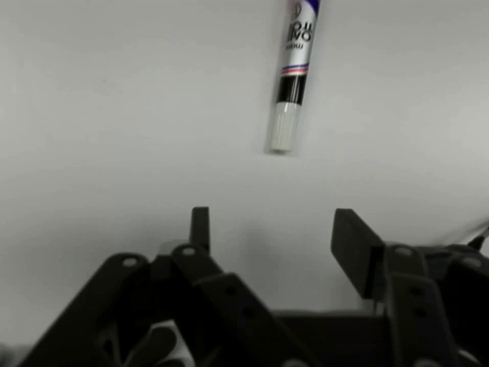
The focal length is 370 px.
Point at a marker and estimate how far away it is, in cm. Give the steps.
Location: (294, 70)
Opposite edges: (280, 72), (306, 77)
Span in the image = sqrt((306 - 280)^2 + (77 - 72)^2) = 26 px
True span: about 1.5 cm
Depth = focal length * true span / span in the image = 370 * 1.5 / 26 = 21.3 cm
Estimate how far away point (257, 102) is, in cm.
22.7
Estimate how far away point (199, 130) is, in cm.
22.5
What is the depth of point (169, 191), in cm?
22.6
